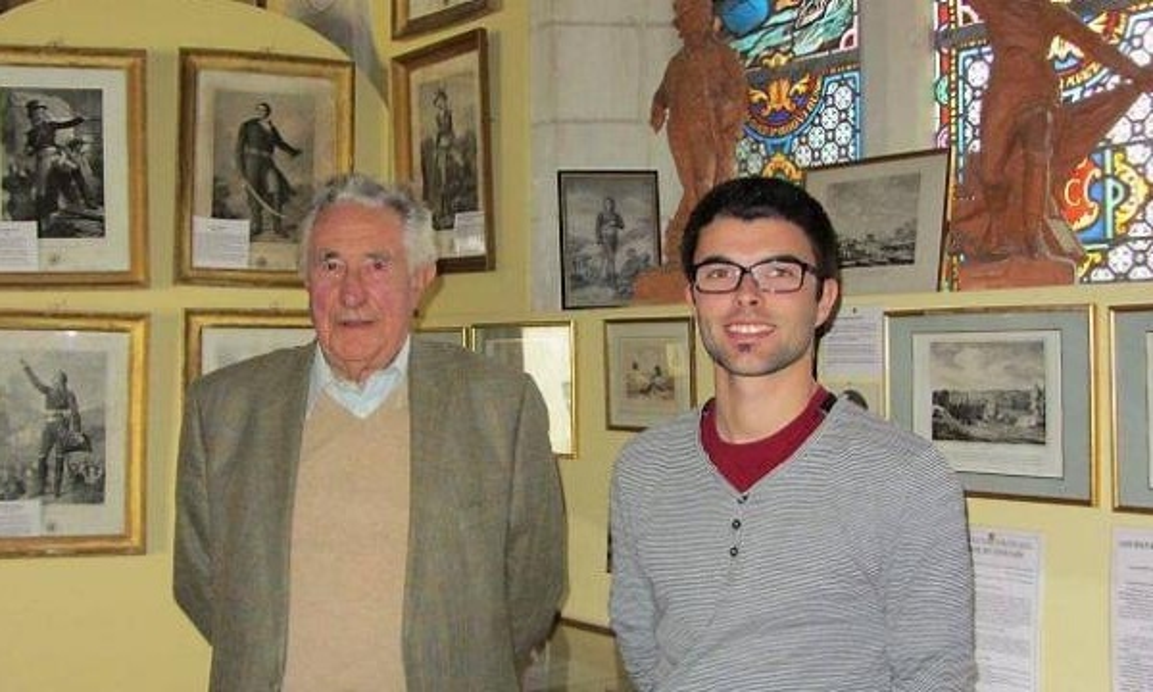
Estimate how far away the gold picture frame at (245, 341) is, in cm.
343.0
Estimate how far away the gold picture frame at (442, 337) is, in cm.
392.8
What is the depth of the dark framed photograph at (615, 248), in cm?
367.0
